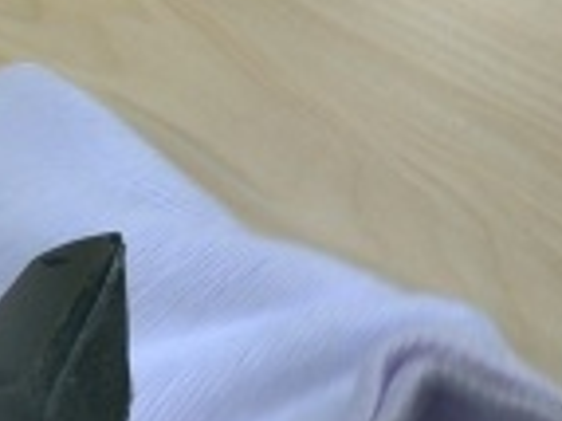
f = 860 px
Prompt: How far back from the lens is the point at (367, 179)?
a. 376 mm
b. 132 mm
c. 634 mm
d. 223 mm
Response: d

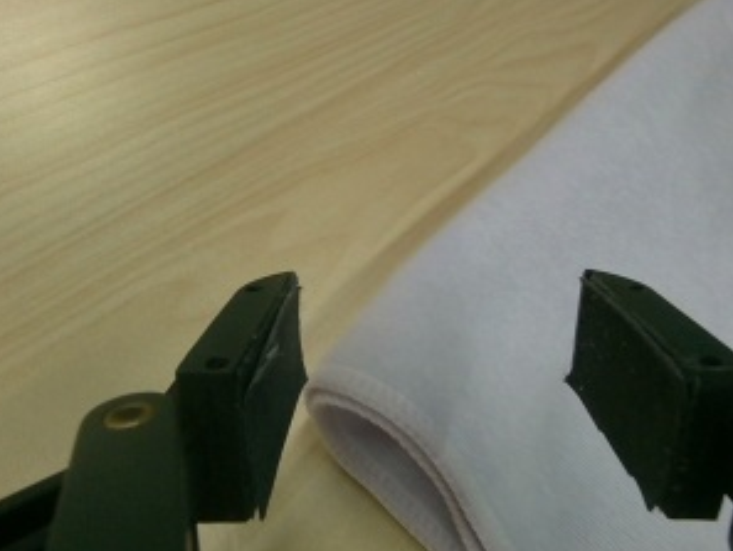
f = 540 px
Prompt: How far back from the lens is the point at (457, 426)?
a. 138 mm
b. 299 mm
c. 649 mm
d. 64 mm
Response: a

